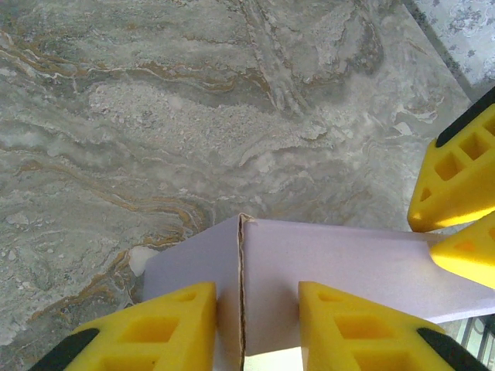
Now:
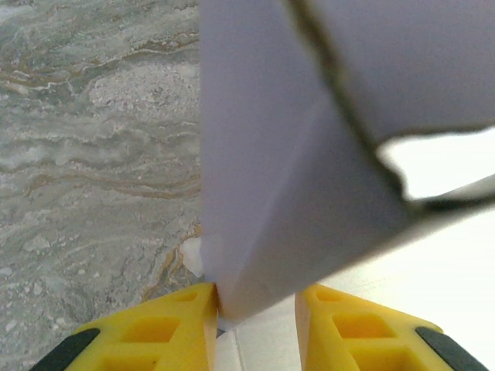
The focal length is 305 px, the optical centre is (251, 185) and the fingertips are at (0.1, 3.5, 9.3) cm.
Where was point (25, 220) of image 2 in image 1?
[12, 196]
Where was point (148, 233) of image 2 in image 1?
[108, 233]
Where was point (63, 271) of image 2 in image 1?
[35, 247]
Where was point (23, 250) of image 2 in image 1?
[6, 221]
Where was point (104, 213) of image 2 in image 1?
[78, 208]
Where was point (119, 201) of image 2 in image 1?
[92, 201]
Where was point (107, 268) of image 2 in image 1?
[70, 252]
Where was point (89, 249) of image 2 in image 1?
[60, 234]
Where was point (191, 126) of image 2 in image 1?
[165, 154]
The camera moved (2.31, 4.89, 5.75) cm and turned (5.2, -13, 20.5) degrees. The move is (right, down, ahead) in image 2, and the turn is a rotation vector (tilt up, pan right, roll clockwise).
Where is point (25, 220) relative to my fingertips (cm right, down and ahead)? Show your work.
Same point in image 1: (12, 196)
Lens distortion: small
Without the rotation = (12, 196) rotated by (-5.2, 13, -20.5) degrees = (125, 283)
Parallax in x = 125 − 25 = 100 px
Pixels from centre = 125 − 251 = -126 px
Depth = (focal length × move right − pixels from centre × move ahead) / parallax = (305 × 2.31 − (-126) × 5.75) / 100 = (704.55 − (-724.5)) / 100 = 1429.05 / 100 = 14.3 cm
Right of the camera = (x − centre x) × depth / focal length = (25 − 251) × 14.3 / 305 = -10.6 cm
Down from the camera = (y − centre y) × depth / focal length = (220 − 185) × 14.3 / 305 = 1.6 cm
From the fingertips = (right, down, depth) − fingertips = (-10.6, 1.6, 14.3) − (0.1, 3.5, 9.3) = (-10.7, -1.9, 5.0) cm
If I closed now, would that point be between the fingertips? no
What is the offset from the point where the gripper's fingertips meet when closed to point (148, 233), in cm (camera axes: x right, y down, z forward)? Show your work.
Same point in image 1: (108, 233)
Lens distortion: small
Without the rotation = (108, 233) rotated by (-5.2, 13, -20.5) degrees = (211, 291)
Parallax in x = 211 − 148 = 63 px
Pixels from centre = 211 − 251 = -40 px
Depth = (focal length × move right − pixels from centre × move ahead) / parallax = (305 × 2.31 − (-40) × 5.75) / 63 = (704.55 − (-230)) / 63 = 934.55 / 63 = 14.8 cm
Right of the camera = (x − centre x) × depth / focal length = (148 − 251) × 14.8 / 305 = -5.0 cm
Down from the camera = (y − centre y) × depth / focal length = (233 − 185) × 14.8 / 305 = 2.3 cm
From the fingertips = (right, down, depth) − fingertips = (-5.0, 2.3, 14.8) − (0.1, 3.5, 9.3) = (-5.1, -1.2, 5.5) cm
If I closed now, would that point be between the fingertips? no
